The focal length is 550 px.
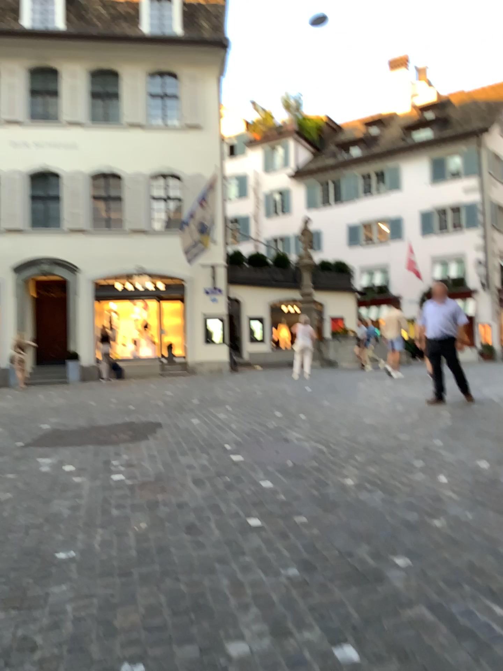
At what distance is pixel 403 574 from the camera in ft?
9.71

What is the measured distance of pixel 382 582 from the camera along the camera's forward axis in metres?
2.87

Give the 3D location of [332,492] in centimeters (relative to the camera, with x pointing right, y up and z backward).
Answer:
(64, -129, -430)

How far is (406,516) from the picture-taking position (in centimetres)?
379

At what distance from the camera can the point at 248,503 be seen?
4.08m

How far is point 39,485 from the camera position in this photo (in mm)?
4617

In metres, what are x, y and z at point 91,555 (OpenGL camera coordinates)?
(-0.92, -1.31, -3.18)

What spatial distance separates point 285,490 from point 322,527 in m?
0.78

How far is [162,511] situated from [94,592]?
1.20 meters

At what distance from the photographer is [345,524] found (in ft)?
12.0

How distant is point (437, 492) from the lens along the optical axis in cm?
424

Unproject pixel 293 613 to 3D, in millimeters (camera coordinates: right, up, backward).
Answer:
(200, -1328, -2562)

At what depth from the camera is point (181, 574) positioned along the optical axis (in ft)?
9.64

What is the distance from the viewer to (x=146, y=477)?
15.6ft
